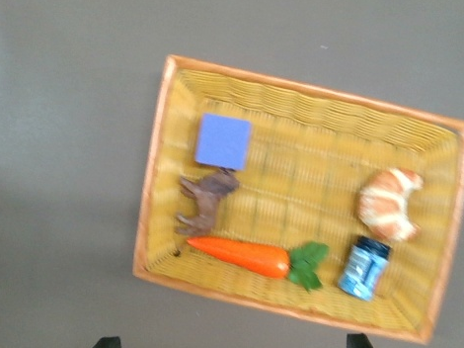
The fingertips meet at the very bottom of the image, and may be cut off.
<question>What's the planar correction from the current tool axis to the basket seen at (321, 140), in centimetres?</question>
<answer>Right by 9.8 centimetres, up by 10.0 centimetres.</answer>
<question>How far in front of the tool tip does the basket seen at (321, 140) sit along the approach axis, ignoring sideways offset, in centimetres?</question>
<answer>38.0 centimetres.</answer>
